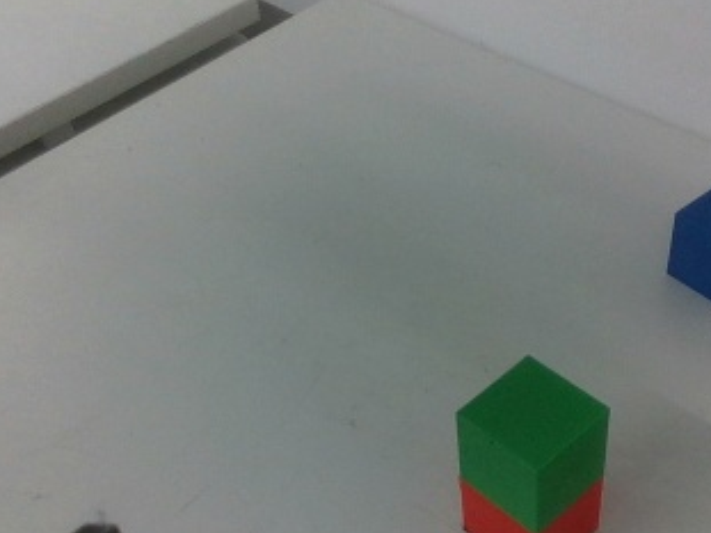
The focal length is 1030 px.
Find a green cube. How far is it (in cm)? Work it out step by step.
Pixel: (533, 422)
Opposite edges: (481, 492), (581, 392)
Size in pixels = √((581 − 481)² + (492 − 392)²) = 141 px
Physical size ≈ 6.8 cm
Depth = focal length × physical size ÷ size in pixels = 1030 × 6.8 ÷ 141 = 49.7 cm
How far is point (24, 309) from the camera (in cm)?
68.4
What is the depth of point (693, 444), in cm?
56.7
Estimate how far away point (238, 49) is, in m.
0.907
